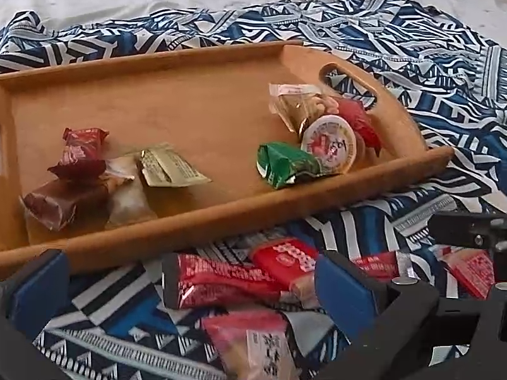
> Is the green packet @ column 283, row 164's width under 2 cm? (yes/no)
no
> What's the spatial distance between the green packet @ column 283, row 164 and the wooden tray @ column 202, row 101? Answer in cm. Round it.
14
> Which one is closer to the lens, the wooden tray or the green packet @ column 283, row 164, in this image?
green packet
